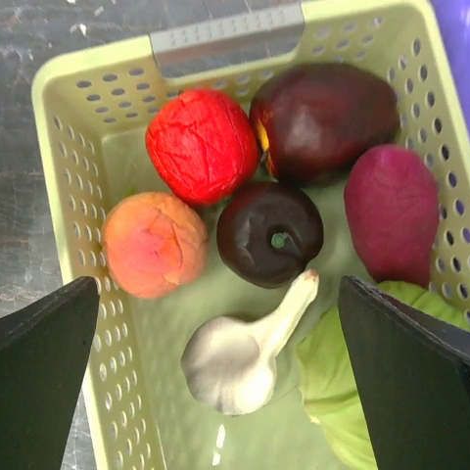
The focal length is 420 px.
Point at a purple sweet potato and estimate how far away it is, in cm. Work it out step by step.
Location: (390, 186)
Opposite edges: (347, 216), (438, 216)
Span in pixels = 438 - 347 = 91 px
Physical span: about 4.5 cm
Distance = focal length * physical span / span in pixels = 420 * 4.5 / 91 = 20.8 cm
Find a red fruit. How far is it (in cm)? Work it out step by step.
Location: (202, 147)
Opposite edges: (170, 101), (235, 188)
Span in pixels = sqrt((235 - 170)^2 + (188 - 101)^2) = 109 px
Physical span: about 6.0 cm
Distance = focal length * physical span / span in pixels = 420 * 6.0 / 109 = 23.1 cm
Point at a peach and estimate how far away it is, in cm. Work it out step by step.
Location: (156, 239)
Opposite edges: (106, 257), (206, 229)
Span in pixels = sqrt((206 - 106)^2 + (257 - 229)^2) = 104 px
Physical span: about 5.7 cm
Distance = focal length * physical span / span in pixels = 420 * 5.7 / 104 = 23.0 cm
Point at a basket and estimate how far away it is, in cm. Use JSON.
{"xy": [101, 90], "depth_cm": 23.8}
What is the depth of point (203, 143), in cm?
23.2
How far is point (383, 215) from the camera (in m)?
0.213
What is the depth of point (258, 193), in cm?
24.0
